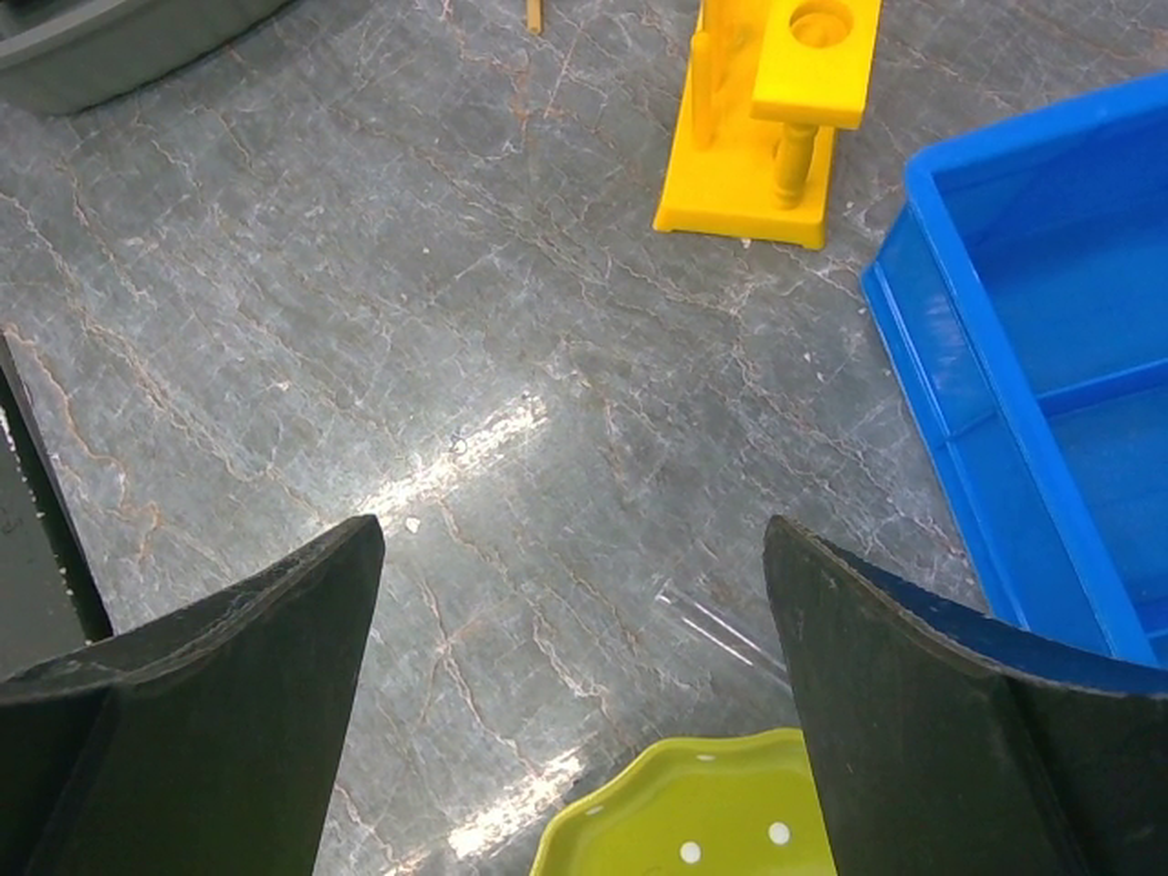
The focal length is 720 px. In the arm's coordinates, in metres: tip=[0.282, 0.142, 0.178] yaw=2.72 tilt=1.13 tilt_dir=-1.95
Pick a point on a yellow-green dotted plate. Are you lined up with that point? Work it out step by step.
Yellow-green dotted plate: pixel (727, 807)
Where the gripper would land if it went straight down: (616, 586)
Error right in the picture ≈ 0.040 m
Error up in the picture ≈ -0.085 m
Picture right, in the arm's axes = (cos(yaw), sin(yaw)) = (cos(2.72), sin(2.72)) = (-0.912, 0.409)
Picture up, in the arm's axes = (-sin(yaw), cos(yaw)) = (-0.409, -0.912)
Move = error right × picture right + error up × picture up = 0.040 × (-0.912, 0.409) + (-0.085) × (-0.409, -0.912) = (-0.002, 0.094) m
New position = tip + move = (0.282, 0.142) + (-0.002, 0.094) = (0.280, 0.236) m
Distance to move = √((-0.002)² + 0.094²) = 0.094 m
Lined up (within 0.02 m)? 0.094 ≥ 0.02, so no
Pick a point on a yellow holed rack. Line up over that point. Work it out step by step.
Yellow holed rack: pixel (780, 68)
Where the gripper would land if it went straight down: (616, 586)
Error right in the picture ≈ 0.067 m
Error up in the picture ≈ 0.173 m
Picture right, in the arm's axes = (cos(yaw), sin(yaw)) = (cos(2.72), sin(2.72)) = (-0.912, 0.409)
Picture up, in the arm's axes = (-sin(yaw), cos(yaw)) = (-0.409, -0.912)
Move = error right × picture right + error up × picture up = 0.067 × (-0.912, 0.409) + 0.173 × (-0.409, -0.912) = (-0.132, -0.130) m
New position = tip + move = (0.282, 0.142) + (-0.132, -0.130) = (0.150, 0.012) m
Distance to move = √((-0.132)² + (-0.130)²) = 0.185 m
Lined up already (within 0.02 m)? 0.185 ≥ 0.02, so no
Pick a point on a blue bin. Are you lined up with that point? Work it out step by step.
Blue bin: pixel (1015, 283)
Where the gripper would land if it went straight down: (616, 586)
Error right in the picture ≈ 0.179 m
Error up in the picture ≈ 0.126 m
Picture right, in the arm's axes = (cos(yaw), sin(yaw)) = (cos(2.72), sin(2.72)) = (-0.912, 0.409)
Picture up, in the arm's axes = (-sin(yaw), cos(yaw)) = (-0.409, -0.912)
Move = error right × picture right + error up × picture up = 0.179 × (-0.912, 0.409) + 0.126 × (-0.409, -0.912) = (-0.215, -0.042) m
New position = tip + move = (0.282, 0.142) + (-0.215, -0.042) = (0.067, 0.100) m
Distance to move = √((-0.215)² + (-0.042)²) = 0.219 m
Lined up (within 0.02 m)? 0.219 ≥ 0.02, so no
